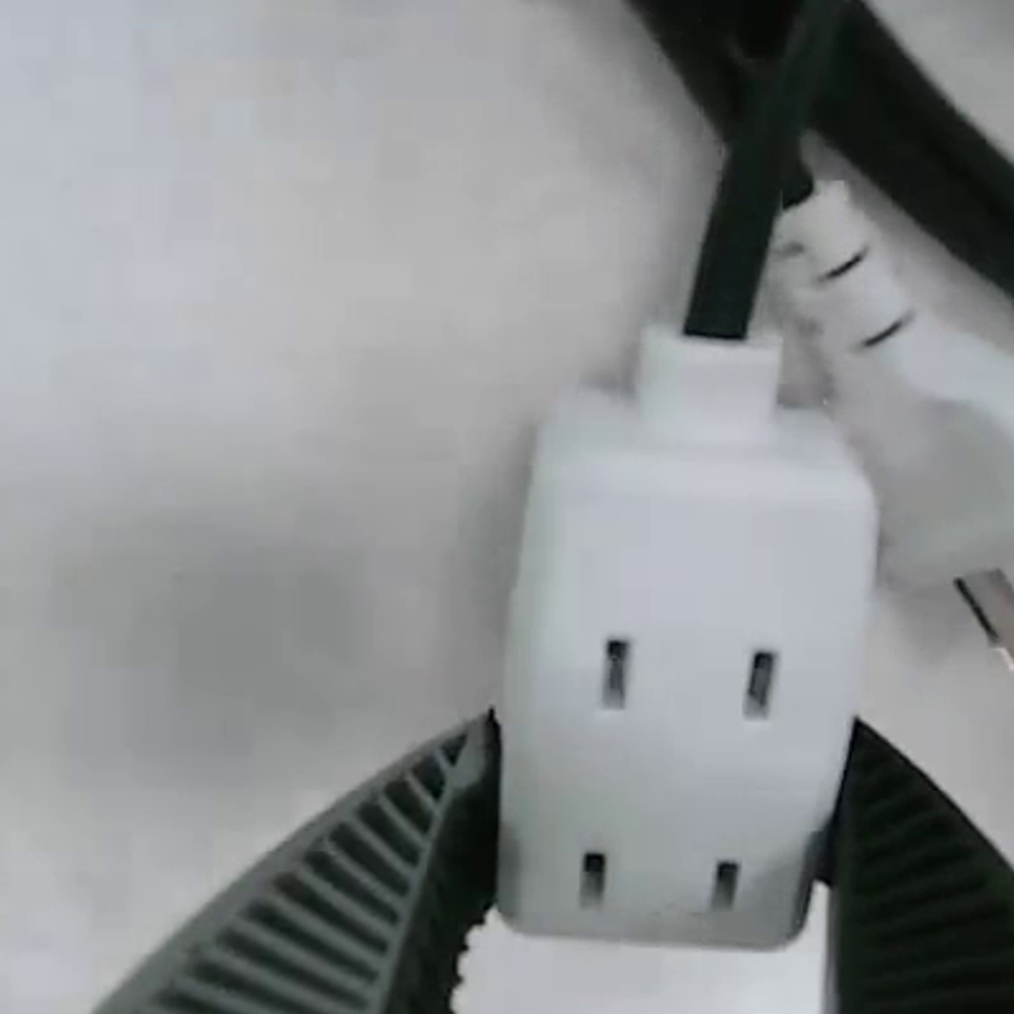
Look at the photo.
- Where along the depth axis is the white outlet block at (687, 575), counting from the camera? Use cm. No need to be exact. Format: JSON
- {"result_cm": 10}
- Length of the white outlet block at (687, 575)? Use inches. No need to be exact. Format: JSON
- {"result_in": 2}
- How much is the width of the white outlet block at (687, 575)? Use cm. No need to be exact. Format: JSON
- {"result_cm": 3}
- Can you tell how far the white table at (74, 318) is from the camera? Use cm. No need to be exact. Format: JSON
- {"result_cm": 11}
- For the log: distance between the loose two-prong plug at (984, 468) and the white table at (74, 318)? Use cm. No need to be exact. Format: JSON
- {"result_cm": 9}
